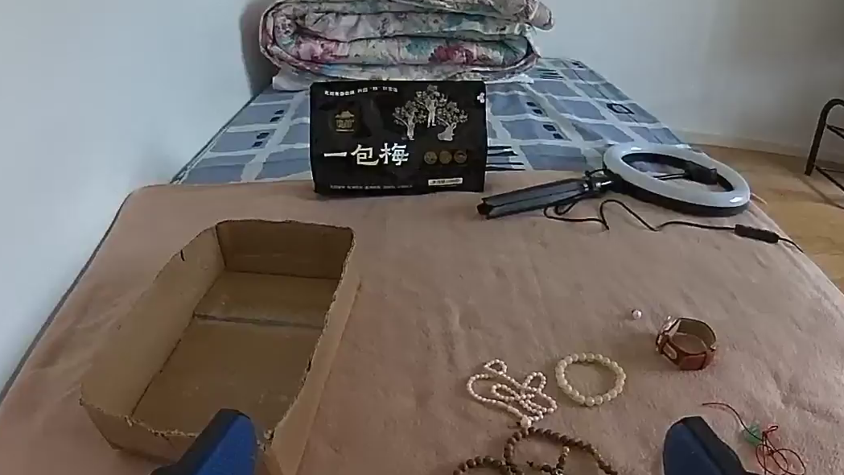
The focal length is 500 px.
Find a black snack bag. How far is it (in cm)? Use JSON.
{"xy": [379, 137], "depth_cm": 63.3}
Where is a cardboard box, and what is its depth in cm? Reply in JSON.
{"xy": [240, 322], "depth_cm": 44.1}
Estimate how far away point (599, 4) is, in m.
1.554
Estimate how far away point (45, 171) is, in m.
0.427
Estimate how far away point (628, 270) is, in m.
0.539
